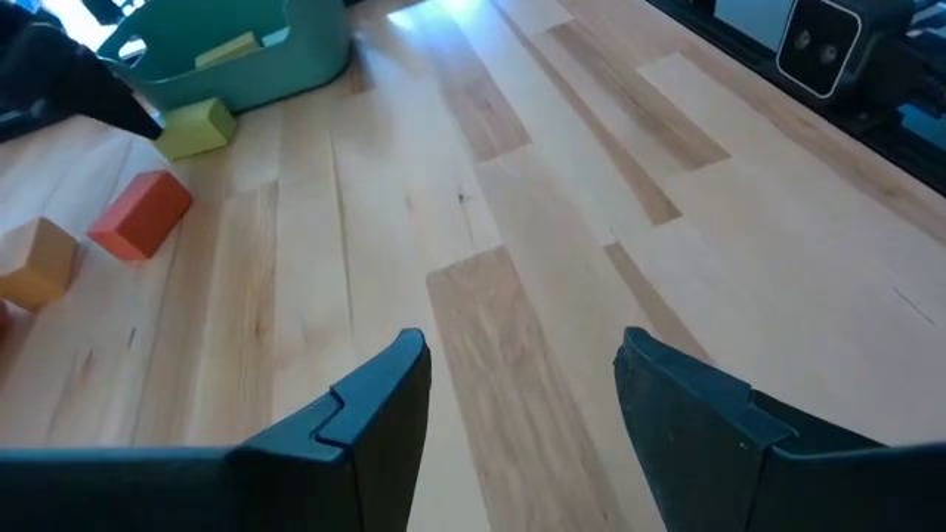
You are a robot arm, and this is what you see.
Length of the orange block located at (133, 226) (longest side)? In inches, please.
roughly 2.7 inches
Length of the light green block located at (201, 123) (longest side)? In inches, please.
roughly 2.5 inches
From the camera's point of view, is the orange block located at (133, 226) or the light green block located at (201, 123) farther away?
the light green block
